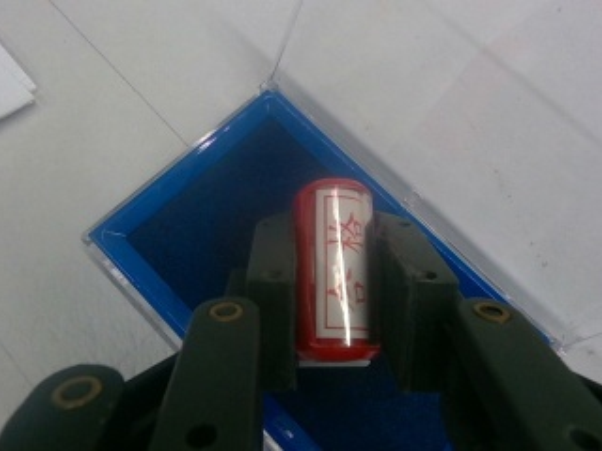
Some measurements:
Quick one: depth of the red stamp seen at (333, 267)? Tell me briefly.
0.094 m from the camera.

Tell me the distance from the viewpoint to the point at (510, 374). Tell me briefly.
Roughly 0.056 m.

Straight-line distance, the red stamp seen at (333, 267) to the point at (405, 132)? Tell me briefly.
My estimate is 0.096 m.

depth of the point at (74, 217)
Tell me briefly.
It's 0.146 m away.

What depth would a depth sensor at the camera report for the point at (405, 132)? Tell me briefly.
0.169 m from the camera.

Depth reading at the point at (292, 181)? Tell me briefly.
Estimated at 0.142 m.

How far is the point at (277, 271) located from the point at (202, 342)? Tell me briefly.
0.022 m

What distance is there between the point at (292, 181) and the point at (74, 217)? Tell me briefly.
Somewhere around 0.080 m.

